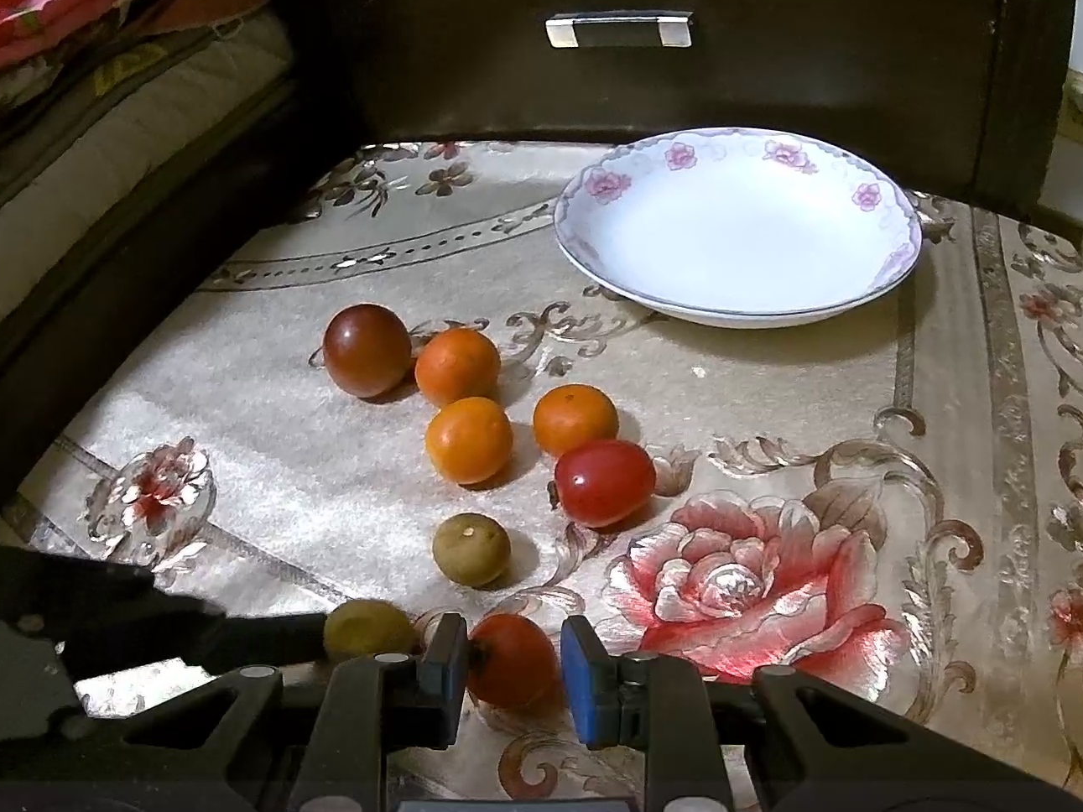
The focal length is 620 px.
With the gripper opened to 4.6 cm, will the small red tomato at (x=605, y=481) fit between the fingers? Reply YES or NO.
YES
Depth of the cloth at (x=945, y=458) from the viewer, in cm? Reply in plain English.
The camera is separated from the cloth at (x=945, y=458) by 19.3 cm.
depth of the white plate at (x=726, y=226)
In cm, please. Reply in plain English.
From the viewpoint of this photo, the white plate at (x=726, y=226) is 29.2 cm away.
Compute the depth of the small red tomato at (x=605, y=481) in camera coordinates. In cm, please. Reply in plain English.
Measured from the camera, the small red tomato at (x=605, y=481) is 20.0 cm away.
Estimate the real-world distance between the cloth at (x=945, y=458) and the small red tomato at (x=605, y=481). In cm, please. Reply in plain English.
The distance from the cloth at (x=945, y=458) to the small red tomato at (x=605, y=481) is 13.2 cm.
